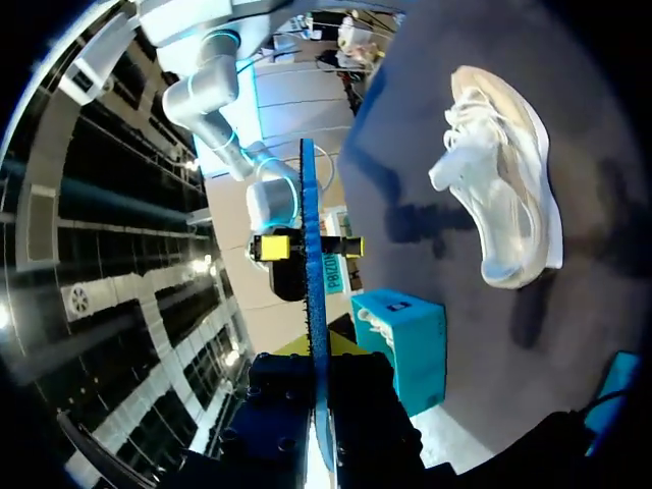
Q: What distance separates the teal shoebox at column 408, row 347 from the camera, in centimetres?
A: 40.2 cm
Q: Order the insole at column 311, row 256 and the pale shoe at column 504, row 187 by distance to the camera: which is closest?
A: The insole
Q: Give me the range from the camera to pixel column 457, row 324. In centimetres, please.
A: 37.3 cm
